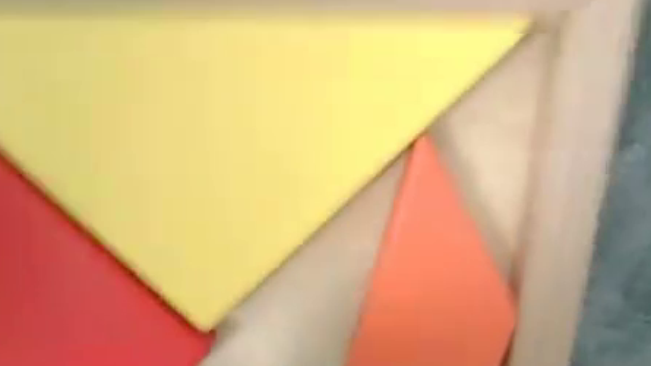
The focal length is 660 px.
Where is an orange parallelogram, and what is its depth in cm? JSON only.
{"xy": [427, 349], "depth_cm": 12.3}
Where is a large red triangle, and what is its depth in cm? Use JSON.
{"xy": [21, 337], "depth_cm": 12.3}
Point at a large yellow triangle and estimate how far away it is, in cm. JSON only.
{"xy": [193, 129], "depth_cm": 10.9}
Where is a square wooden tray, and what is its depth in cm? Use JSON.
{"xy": [580, 218], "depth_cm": 11.2}
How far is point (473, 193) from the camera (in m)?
0.115
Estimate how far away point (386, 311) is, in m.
0.120
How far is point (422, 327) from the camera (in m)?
0.121
